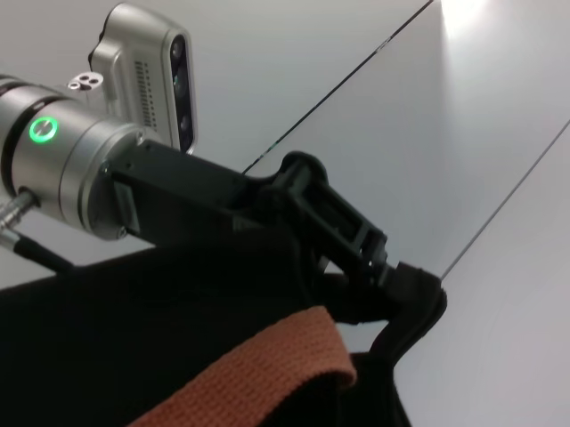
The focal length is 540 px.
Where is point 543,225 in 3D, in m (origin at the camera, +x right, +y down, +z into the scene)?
(0.269, 0.012, 0.579)

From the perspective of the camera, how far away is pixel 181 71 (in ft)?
0.819

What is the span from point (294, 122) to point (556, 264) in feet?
1.523

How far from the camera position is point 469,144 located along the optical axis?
706mm

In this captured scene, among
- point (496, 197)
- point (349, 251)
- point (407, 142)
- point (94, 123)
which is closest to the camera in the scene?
point (349, 251)

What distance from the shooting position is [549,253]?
21.78 inches

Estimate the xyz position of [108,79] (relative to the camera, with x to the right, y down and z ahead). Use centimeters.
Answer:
(-8.2, -6.1, 24.3)

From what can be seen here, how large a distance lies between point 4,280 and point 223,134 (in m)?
0.348

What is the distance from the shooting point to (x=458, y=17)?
93.2 cm

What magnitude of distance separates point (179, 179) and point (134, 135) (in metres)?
0.030

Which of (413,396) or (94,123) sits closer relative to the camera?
(94,123)

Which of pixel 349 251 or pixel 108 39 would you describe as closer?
pixel 349 251

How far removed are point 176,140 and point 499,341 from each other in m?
0.388

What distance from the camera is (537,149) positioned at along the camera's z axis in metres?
0.656

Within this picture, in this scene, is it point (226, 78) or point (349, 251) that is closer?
point (349, 251)

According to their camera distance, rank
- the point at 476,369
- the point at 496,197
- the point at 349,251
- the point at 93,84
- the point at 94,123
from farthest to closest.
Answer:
the point at 496,197 > the point at 476,369 > the point at 93,84 > the point at 94,123 > the point at 349,251

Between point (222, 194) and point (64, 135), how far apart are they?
6.6cm

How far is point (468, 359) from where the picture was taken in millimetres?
511

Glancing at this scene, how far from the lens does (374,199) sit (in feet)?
2.296

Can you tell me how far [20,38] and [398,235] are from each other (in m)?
0.487

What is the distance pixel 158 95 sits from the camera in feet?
0.821

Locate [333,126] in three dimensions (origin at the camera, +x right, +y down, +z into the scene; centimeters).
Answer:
(6.6, -13.8, 84.3)

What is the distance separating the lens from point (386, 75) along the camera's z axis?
34.95 inches
